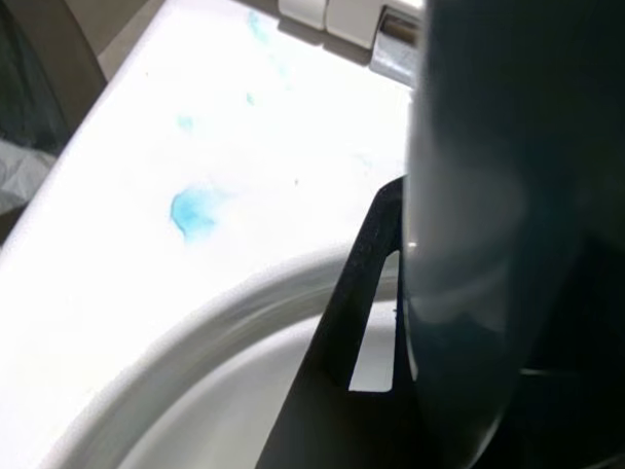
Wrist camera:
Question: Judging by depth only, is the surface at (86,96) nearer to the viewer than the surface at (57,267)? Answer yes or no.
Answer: no

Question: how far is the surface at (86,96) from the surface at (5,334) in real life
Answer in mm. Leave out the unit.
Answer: 231

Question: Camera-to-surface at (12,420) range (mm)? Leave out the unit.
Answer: 212

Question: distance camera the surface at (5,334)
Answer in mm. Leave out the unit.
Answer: 223

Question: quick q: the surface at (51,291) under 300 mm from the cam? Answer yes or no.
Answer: yes

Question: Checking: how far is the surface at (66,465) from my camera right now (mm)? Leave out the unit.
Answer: 216

